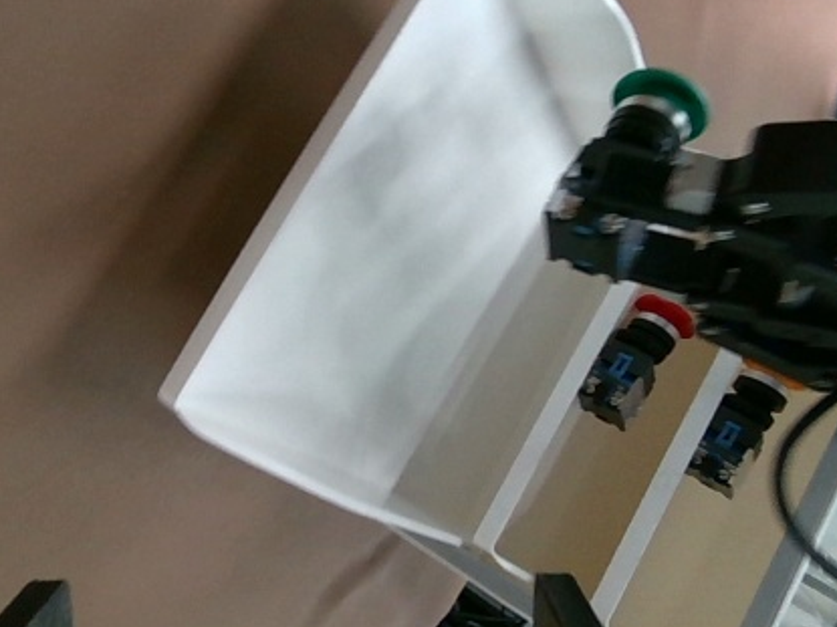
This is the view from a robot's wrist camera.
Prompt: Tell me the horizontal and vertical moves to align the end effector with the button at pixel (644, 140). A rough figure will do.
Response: 13 cm to the right, 11 cm up.

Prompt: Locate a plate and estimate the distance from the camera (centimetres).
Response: Can't see any plate.

